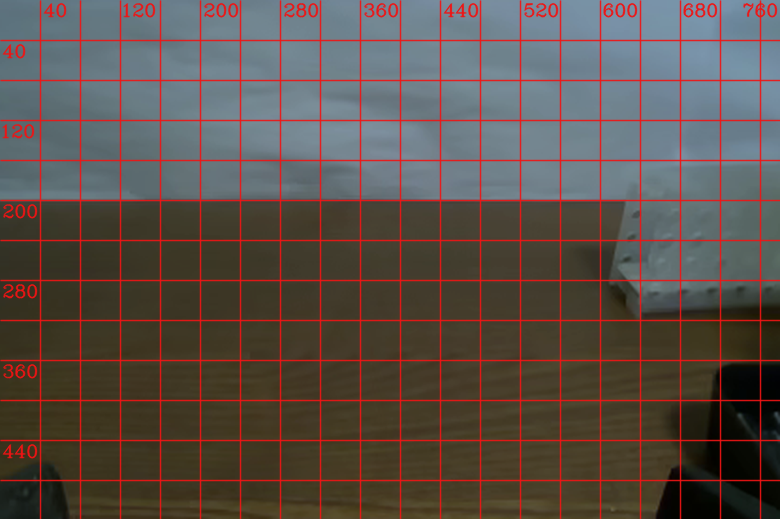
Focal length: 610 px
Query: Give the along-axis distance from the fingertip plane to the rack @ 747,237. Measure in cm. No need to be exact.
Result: 34
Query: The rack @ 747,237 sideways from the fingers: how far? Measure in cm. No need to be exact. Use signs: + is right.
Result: 25
